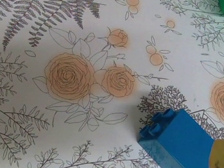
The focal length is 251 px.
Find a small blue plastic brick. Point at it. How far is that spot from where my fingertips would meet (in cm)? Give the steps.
Where the fingertips would meet: at (84, 154), depth ≈ 9.4 cm
Small blue plastic brick: at (178, 143), depth ≈ 16.7 cm
Ahead = object depth − fingertip depth = 16.7 − 9.4 = 7.3 cm
Right of the fingertips ≈ 6.4 cm
Down from the fingertips ≈ 1.9 cm
Total distance = √(ahead² + right² + down²) = √(7.3² + 6.4² + 1.9²) = 9.9 cm
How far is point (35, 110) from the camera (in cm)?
18.6
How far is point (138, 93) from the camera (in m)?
0.208
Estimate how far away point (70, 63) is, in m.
0.204
